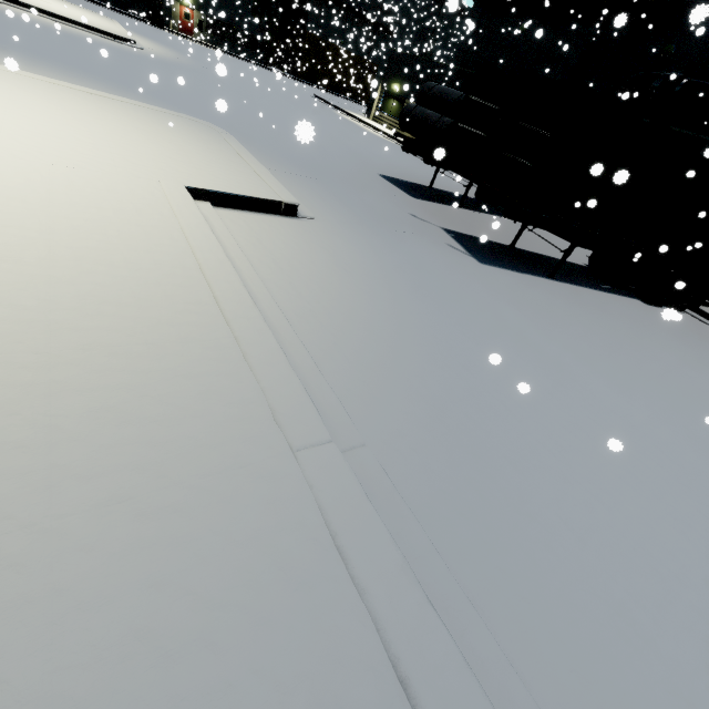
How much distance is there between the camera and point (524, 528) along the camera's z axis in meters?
2.90

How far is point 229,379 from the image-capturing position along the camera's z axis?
108 inches

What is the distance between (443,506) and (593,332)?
6345 millimetres

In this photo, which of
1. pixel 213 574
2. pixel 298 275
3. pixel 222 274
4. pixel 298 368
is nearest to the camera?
pixel 213 574

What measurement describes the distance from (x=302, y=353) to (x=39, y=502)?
2.22 meters

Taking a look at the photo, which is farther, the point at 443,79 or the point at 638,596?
the point at 443,79

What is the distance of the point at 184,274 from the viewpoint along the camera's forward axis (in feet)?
11.9

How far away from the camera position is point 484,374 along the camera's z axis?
4.56 m

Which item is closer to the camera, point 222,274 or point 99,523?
point 99,523

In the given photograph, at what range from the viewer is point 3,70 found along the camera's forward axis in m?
7.03

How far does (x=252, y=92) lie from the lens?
20203mm

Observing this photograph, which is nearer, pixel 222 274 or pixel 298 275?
pixel 222 274

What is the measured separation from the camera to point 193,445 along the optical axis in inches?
87.4

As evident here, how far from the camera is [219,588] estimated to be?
170 centimetres

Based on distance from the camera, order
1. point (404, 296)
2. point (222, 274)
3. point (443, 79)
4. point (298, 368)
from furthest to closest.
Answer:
point (443, 79), point (404, 296), point (222, 274), point (298, 368)

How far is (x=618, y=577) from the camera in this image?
282 centimetres

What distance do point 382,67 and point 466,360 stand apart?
33.6 m

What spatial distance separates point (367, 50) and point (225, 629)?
6538cm

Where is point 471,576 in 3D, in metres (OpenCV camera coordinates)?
(0.80, 1.53, 2.44)

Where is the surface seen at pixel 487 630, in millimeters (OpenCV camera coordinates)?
(800, 1657, 2125)

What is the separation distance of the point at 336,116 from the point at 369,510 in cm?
2951

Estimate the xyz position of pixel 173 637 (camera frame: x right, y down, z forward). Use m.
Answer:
(-0.77, 1.21, 1.51)

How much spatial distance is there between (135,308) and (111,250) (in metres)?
1.00
